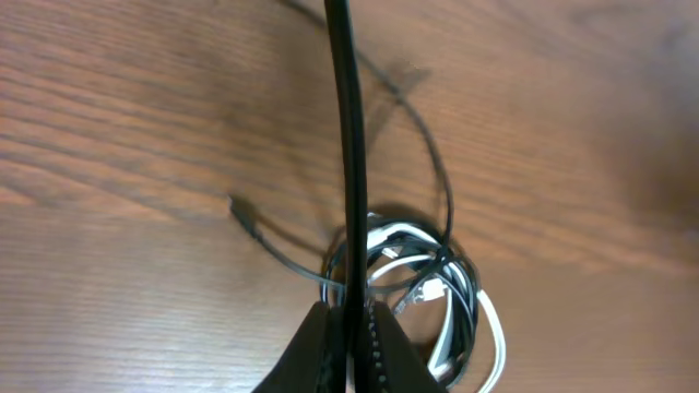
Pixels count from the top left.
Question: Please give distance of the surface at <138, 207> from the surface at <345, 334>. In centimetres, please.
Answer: Approximately 18.3 cm.

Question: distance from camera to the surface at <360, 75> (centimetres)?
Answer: That's 27.0 cm.

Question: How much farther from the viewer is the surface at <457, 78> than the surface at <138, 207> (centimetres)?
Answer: The surface at <457, 78> is 8.4 cm farther back.

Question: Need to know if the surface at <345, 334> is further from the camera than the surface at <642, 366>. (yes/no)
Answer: no

